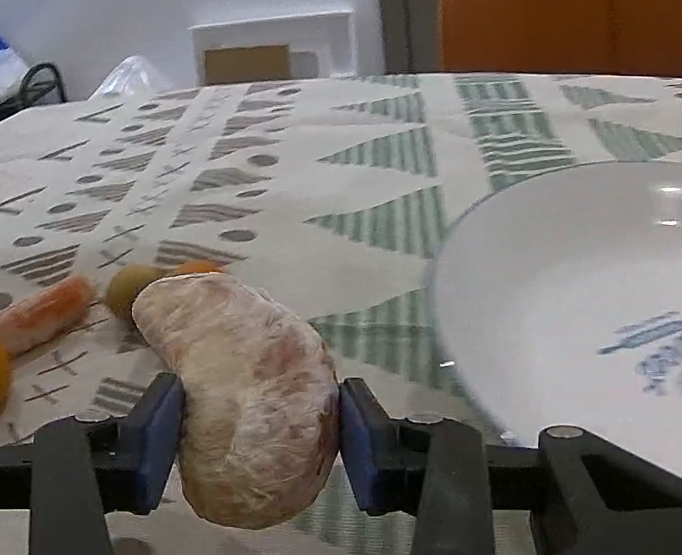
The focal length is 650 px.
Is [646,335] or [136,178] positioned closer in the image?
[646,335]

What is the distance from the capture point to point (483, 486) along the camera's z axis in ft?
0.259

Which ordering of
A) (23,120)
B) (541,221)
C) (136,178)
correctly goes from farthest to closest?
(23,120)
(136,178)
(541,221)

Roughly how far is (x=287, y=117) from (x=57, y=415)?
29.4cm

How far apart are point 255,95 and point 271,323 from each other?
42.4 cm

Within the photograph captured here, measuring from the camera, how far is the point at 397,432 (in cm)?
10.4

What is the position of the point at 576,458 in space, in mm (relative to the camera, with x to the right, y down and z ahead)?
(34, 26, 86)

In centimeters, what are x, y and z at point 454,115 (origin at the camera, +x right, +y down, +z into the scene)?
(8.1, -11.2, 43.9)

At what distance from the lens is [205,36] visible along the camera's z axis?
1.678 m

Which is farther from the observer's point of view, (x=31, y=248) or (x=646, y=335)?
(x=31, y=248)

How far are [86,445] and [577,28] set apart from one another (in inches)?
30.50

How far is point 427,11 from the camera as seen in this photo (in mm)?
1606

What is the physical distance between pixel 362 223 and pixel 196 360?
20.4 centimetres

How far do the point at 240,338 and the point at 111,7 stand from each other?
6.046 feet

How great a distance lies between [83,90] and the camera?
6.012ft

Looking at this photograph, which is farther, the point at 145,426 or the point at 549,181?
the point at 549,181

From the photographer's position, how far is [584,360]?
23.6 cm

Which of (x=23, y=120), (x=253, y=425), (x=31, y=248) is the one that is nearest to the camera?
(x=253, y=425)

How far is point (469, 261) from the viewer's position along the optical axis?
248mm

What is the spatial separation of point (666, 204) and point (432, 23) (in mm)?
1487

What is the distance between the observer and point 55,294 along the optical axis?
28.0 cm

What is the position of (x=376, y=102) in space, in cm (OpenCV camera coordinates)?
(2.8, -13.1, 47.8)

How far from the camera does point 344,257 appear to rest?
12.28 inches
